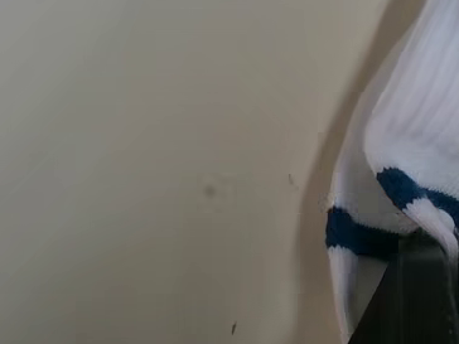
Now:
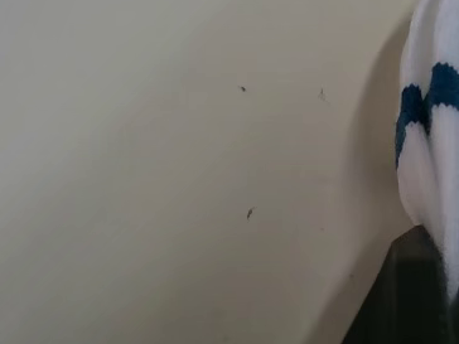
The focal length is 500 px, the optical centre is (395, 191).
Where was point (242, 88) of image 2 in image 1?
[195, 191]
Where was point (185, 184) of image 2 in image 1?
[146, 313]
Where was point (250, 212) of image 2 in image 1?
[219, 334]
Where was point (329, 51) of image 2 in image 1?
[283, 133]
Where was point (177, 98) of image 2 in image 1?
[124, 214]
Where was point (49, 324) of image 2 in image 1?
out of view
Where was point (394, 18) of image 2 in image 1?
[348, 85]
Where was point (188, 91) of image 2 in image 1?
[135, 203]
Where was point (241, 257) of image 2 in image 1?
out of view
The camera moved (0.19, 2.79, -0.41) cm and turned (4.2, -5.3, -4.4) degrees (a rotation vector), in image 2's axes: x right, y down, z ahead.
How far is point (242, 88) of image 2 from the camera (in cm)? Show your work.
Same point in image 1: (195, 191)
Lens distortion: small
Corrected for the turn = (195, 191) rotated by (-4.2, 5.3, 4.4) degrees = (246, 214)
Disparity in y = 214 - 88 = 126 px
Pixels from centre = 214 - 191 = 23 px
Depth = (focal length * move down - pixels from centre * move ahead) / disparity = (500 * 2.79 - 23 * (-0.41)) / 126 = (1395 - (-9.43)) / 126 = 1404.43 / 126 = 11.1 cm
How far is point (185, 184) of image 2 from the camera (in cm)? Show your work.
Same point in image 1: (146, 313)
Lens distortion: small
Corrected for the turn = (146, 313) rotated by (-4.2, 5.3, 4.4) degrees = (188, 329)
Disparity in y = 329 - 184 = 145 px
Pixels from centre = 329 - 191 = 138 px
Depth = (focal length * move down - pixels from centre * move ahead) / disparity = (500 * 2.79 - 138 * (-0.41)) / 145 = (1395 - (-56.58)) / 145 = 1451.58 / 145 = 10.0 cm
